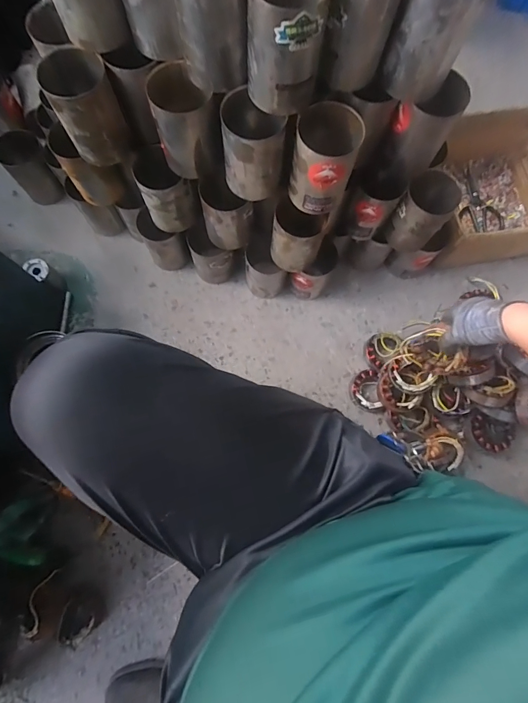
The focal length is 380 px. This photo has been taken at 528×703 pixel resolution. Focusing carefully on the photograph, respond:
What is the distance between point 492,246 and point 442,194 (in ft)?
0.62

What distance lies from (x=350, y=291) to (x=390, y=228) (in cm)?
18.1

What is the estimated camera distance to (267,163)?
1.863 ft

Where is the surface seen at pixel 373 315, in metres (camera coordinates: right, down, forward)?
(0.249, -0.081, 0.864)

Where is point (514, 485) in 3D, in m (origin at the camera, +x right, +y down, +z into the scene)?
(0.529, 0.284, 0.800)

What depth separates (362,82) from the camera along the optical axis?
0.52m

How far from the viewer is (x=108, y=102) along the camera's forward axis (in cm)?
56.8

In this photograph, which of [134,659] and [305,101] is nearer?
[305,101]

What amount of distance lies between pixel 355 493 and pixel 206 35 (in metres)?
0.54

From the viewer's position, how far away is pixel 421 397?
2.452 feet

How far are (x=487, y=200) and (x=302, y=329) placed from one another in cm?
57.4

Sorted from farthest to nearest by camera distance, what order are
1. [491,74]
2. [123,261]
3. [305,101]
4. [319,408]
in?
[491,74] > [123,261] > [305,101] > [319,408]

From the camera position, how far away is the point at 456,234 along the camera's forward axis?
2.529ft

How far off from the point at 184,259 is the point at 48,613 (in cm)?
70.9

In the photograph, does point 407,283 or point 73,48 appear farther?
point 407,283

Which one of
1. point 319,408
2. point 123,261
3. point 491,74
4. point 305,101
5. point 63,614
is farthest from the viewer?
point 491,74

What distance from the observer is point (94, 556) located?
2.340ft

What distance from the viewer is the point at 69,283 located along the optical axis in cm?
84.8

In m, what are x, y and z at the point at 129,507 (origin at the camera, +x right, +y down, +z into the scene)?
(-0.118, 0.137, 0.332)

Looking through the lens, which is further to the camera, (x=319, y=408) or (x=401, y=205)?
(x=401, y=205)

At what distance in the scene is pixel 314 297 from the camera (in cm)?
85.3

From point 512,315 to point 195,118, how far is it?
0.51m

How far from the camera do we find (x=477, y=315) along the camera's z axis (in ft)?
1.79
